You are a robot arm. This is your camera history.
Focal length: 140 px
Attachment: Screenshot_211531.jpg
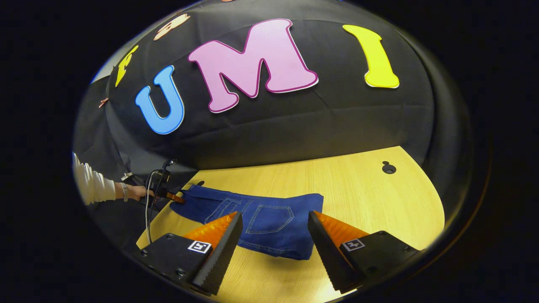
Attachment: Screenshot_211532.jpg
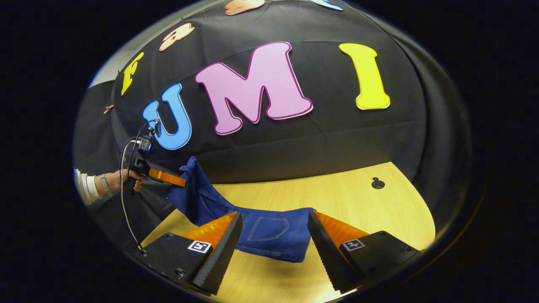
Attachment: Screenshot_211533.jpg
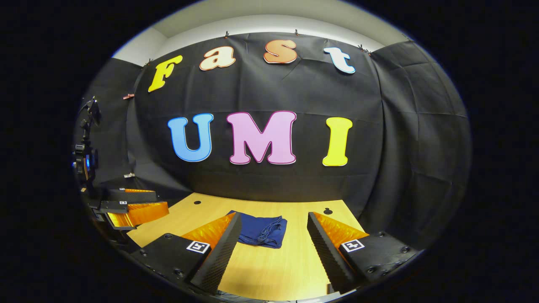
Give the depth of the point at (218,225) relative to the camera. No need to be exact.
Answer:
Somewhere near 106 mm.
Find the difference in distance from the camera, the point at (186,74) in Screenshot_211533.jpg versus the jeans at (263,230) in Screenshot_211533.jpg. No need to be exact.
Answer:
The point at (186,74) in Screenshot_211533.jpg sits 132 mm further back.
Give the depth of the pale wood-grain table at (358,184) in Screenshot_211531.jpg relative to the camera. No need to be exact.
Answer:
Maybe 335 mm.
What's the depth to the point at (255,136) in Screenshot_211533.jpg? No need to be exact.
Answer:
The depth is 686 mm.
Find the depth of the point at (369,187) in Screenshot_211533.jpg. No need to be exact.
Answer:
Estimated at 709 mm.
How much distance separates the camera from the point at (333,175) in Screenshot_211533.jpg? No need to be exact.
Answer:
Around 713 mm.
